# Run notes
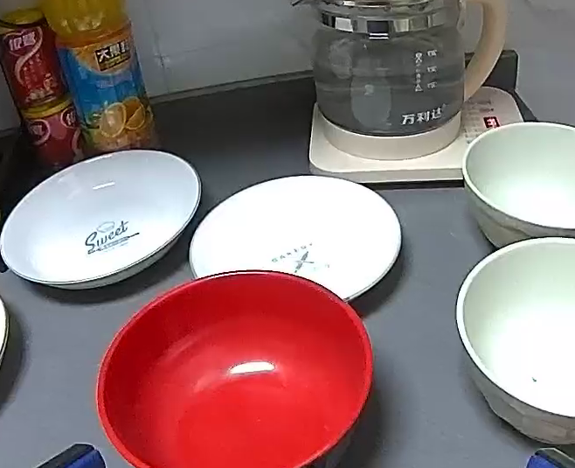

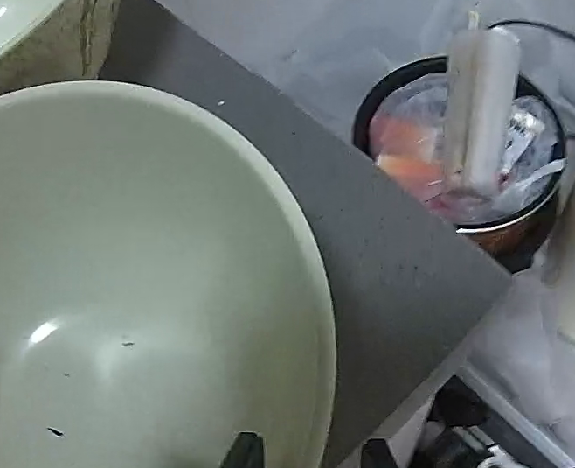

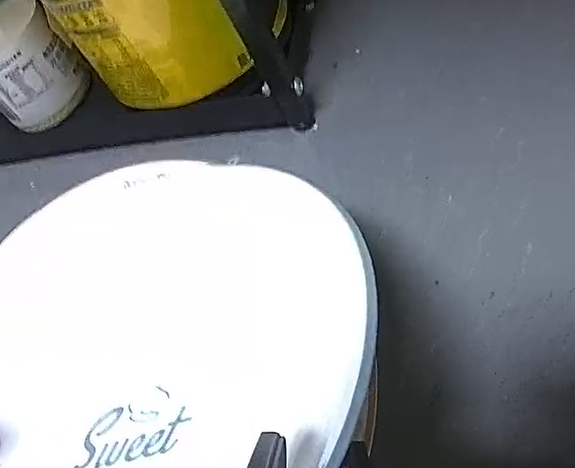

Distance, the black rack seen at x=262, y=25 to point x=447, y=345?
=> 0.140 meters.
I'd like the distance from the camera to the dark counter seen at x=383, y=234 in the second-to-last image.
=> 0.199 meters.
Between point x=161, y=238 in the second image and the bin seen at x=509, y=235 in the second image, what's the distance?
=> 0.466 meters.
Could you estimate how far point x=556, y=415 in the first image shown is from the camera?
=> 0.343 meters.
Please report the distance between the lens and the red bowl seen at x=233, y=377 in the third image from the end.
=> 0.456 meters.
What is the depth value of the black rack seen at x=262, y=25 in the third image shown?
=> 0.249 meters.
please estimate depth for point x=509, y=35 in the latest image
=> 0.279 meters.
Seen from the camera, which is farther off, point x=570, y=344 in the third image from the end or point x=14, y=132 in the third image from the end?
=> Point x=14, y=132 in the third image from the end.
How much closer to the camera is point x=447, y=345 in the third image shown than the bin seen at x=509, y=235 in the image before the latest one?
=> 0.366 meters.
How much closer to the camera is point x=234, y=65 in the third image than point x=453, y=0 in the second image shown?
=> 0.516 meters.
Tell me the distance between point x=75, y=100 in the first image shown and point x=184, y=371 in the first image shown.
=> 0.347 meters.
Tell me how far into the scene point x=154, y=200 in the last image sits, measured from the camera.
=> 0.208 meters.
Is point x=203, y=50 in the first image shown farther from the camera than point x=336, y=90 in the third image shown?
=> Yes.
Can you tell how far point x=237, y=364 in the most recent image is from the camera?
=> 0.188 meters.
